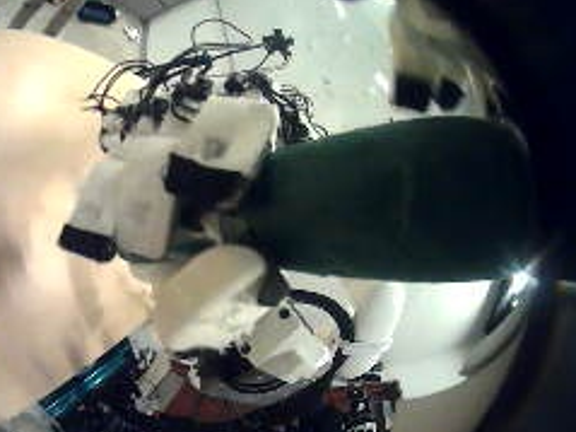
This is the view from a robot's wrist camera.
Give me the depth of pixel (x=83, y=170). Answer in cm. Looks like 17.4 cm.
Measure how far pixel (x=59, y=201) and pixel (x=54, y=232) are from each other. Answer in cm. About 5.4 cm apart.
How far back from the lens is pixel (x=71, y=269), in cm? The depth is 13.4 cm.
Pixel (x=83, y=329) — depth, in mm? 130 mm, roughly.
